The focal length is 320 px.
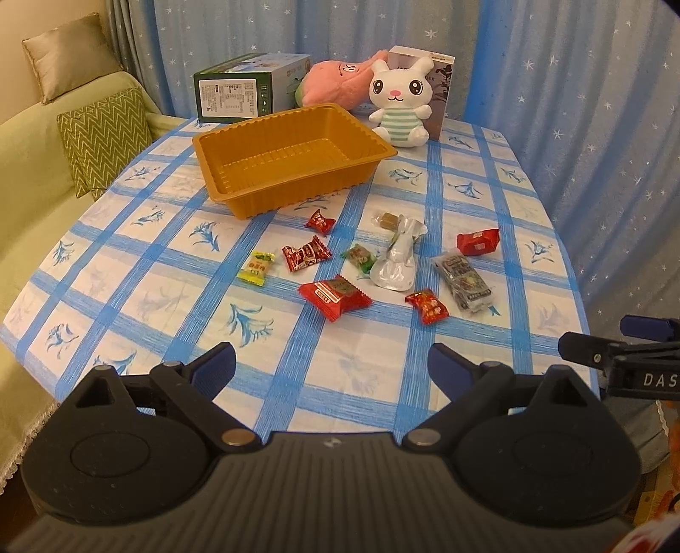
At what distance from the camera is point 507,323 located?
32.7 centimetres

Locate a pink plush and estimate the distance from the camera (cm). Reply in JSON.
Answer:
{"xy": [336, 81], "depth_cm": 60.8}

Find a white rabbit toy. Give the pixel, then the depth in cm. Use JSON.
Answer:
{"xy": [398, 102], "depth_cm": 52.7}

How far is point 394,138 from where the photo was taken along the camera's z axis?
56.5 centimetres

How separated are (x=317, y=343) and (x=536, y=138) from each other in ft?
2.57

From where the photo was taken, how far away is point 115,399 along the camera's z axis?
66mm

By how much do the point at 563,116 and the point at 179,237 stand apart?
90.6 centimetres

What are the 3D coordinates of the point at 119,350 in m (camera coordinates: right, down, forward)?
(-0.235, 0.090, 0.285)

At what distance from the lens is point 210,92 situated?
60.4 cm

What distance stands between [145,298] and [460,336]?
1.195ft

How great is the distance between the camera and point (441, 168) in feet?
1.78

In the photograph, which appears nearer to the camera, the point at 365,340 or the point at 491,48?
the point at 365,340

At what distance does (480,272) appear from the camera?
14.99 inches

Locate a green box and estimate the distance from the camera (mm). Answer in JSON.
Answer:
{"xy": [238, 87], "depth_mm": 587}

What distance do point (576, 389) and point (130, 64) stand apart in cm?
180.5

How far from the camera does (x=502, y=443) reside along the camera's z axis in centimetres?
5.2

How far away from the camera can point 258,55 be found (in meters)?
0.71

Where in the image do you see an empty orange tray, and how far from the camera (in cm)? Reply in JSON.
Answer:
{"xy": [238, 147], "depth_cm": 51.3}

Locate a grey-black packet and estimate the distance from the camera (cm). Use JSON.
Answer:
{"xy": [466, 281], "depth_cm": 34.3}

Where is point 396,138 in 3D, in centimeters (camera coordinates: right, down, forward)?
(12.3, -25.0, 56.2)

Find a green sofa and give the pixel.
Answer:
[38,192]

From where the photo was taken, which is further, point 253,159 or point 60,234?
point 60,234
